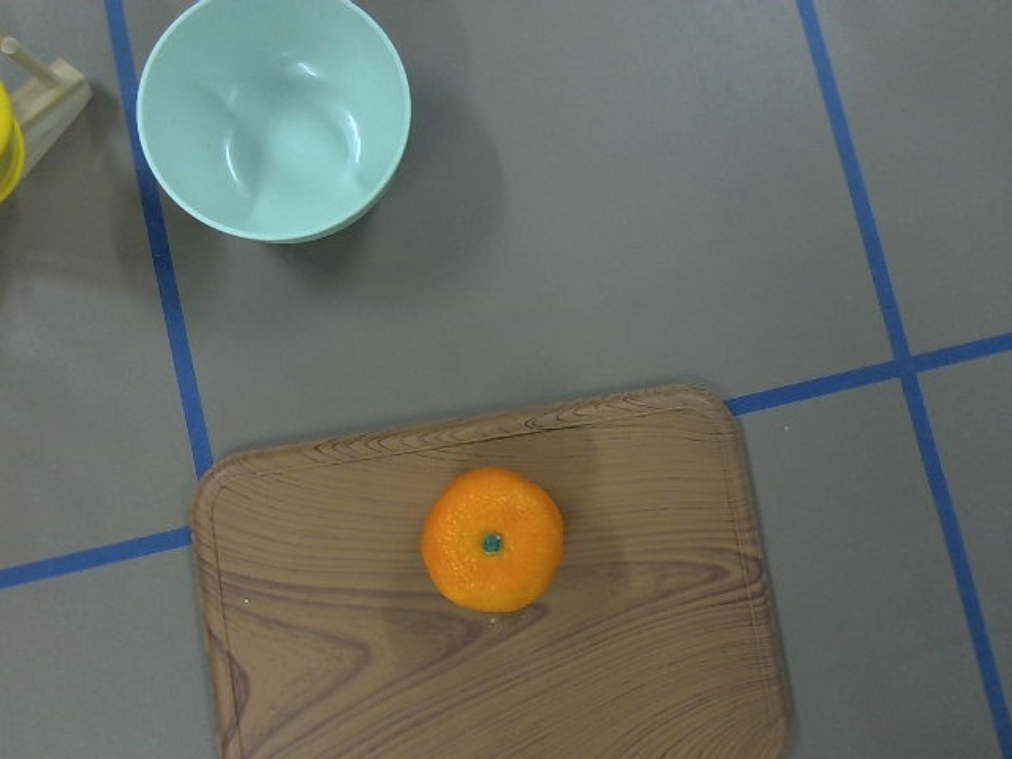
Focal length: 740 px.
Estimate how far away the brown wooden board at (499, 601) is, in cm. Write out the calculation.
True span ≈ 30.0 cm
Endpoints: (207, 643), (763, 565)
Span in the image = √((763 - 207)² + (643 - 565)²) = 561 px
Distance = focal length · true span / span in the image = 740 · 30.0 / 561 = 39.6 cm
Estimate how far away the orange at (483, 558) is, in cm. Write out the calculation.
True span ≈ 6.7 cm
Endpoints: (461, 604), (524, 477)
Span in the image = √((524 - 461)² + (604 - 477)²) = 142 px
Distance = focal length · true span / span in the image = 740 · 6.7 / 142 = 34.9 cm
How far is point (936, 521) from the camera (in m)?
0.419
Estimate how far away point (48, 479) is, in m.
0.396
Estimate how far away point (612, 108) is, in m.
0.434
